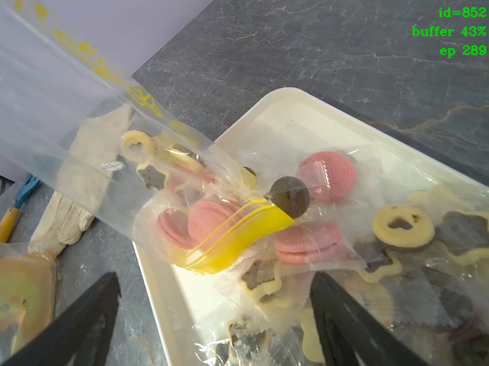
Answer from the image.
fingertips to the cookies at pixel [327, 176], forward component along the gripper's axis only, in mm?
101mm
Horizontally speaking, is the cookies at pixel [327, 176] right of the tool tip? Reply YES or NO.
YES
